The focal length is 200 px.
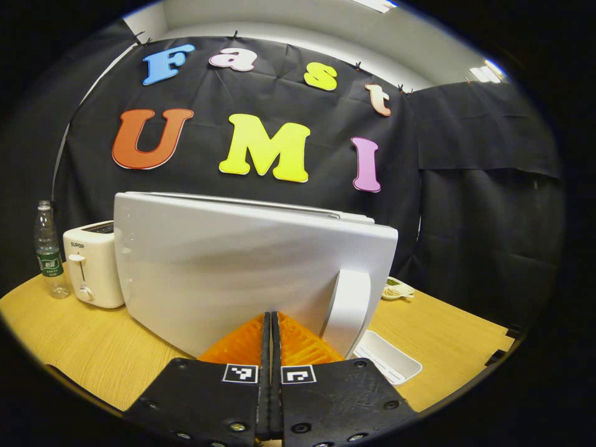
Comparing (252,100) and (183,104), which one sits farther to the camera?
(252,100)

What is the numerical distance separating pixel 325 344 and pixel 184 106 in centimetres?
84.9

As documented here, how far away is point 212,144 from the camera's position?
0.604 metres

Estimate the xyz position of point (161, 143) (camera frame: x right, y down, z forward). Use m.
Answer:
(-0.465, -0.326, 0.516)

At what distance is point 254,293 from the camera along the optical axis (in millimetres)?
142

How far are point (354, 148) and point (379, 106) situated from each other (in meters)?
0.429

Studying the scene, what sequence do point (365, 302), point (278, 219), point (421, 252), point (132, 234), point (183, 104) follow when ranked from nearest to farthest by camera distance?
point (365, 302) < point (278, 219) < point (132, 234) < point (183, 104) < point (421, 252)

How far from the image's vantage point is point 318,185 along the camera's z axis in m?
0.768

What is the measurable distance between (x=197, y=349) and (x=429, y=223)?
3.694 ft

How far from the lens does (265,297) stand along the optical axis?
5.56 inches

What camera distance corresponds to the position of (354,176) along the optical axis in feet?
2.669

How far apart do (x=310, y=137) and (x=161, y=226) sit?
0.737m

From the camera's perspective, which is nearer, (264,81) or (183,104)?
(183,104)

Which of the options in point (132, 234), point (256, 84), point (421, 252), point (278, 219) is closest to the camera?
point (278, 219)

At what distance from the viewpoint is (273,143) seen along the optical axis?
0.692 metres

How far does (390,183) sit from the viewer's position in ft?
2.925

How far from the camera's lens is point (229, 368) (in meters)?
0.060

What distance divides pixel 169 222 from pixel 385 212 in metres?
0.915

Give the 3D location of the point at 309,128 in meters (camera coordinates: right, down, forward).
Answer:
(0.058, -0.448, 0.739)

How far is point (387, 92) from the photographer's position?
0.898m

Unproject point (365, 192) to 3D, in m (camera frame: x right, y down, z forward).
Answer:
(0.305, -0.158, 0.840)

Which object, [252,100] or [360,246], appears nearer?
[360,246]

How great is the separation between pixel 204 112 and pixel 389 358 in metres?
0.921
